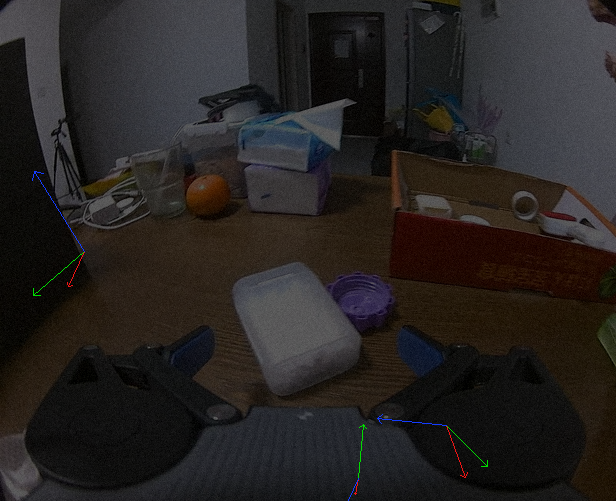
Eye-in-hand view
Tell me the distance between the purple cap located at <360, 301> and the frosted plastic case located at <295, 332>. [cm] About 7.1 cm.
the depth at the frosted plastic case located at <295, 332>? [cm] About 17.4 cm.
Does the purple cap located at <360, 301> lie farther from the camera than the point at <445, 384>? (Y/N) Y.
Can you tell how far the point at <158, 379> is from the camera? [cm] About 7.0 cm.
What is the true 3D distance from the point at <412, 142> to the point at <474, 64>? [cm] About 141.6 cm.
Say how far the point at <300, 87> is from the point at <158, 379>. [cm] About 426.5 cm.
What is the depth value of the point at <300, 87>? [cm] About 357.2 cm.
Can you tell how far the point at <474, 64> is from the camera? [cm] About 172.2 cm.
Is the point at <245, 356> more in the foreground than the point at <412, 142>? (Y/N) Y.
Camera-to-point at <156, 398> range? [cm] About 5.9 cm.
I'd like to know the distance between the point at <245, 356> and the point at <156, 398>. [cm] About 14.5 cm.
